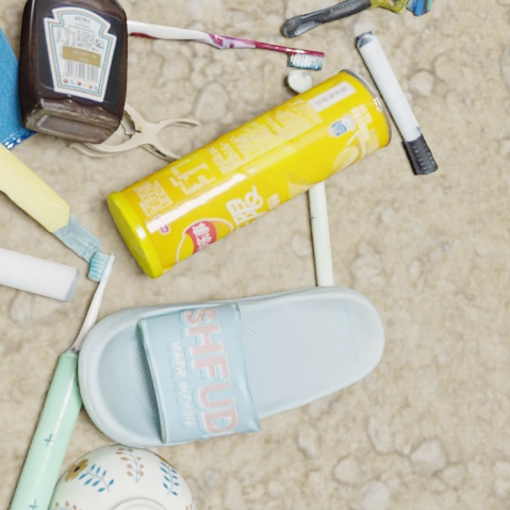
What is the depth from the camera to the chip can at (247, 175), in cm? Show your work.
Edges: (124, 242), (375, 98)
Physical size parallel to the image plane ≈ 21.9 cm
Apparent size = √((375 − 124)² + (242 − 98)²) = 289 px
Focal length ≈ 980 px
Distance = focal length × physical size / apparent size = 980 × 21.9 / 289 = 74.3 cm
